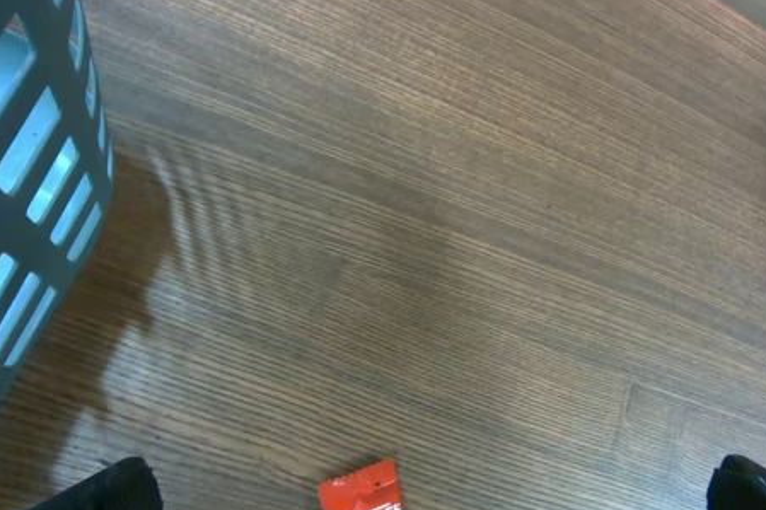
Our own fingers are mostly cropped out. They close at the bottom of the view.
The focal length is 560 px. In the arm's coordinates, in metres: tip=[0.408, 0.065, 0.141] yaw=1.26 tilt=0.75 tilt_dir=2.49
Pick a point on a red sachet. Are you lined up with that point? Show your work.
Red sachet: pixel (360, 495)
Where the gripper would land if it went straight down: (324, 449)
Error right in the picture ≈ 0.015 m
Error up in the picture ≈ -0.018 m
Picture right, in the arm's axes = (cos(yaw), sin(yaw)) = (cos(1.26), sin(1.26)) = (0.306, 0.952)
Picture up, in the arm's axes = (-sin(yaw), cos(yaw)) = (-0.952, 0.306)
Move = error right · picture right + error up · picture up = 0.015 · (0.306, 0.952) + (-0.018) · (-0.952, 0.306) = (0.022, 0.009) m
Target = tip + move = (0.408, 0.065) + (0.022, 0.009) = (0.430, 0.074) m
Distance to move = √(0.022² + 0.009²) = 0.024 m
Lined up (within 0.02 m)? 0.024 ≥ 0.02, so no
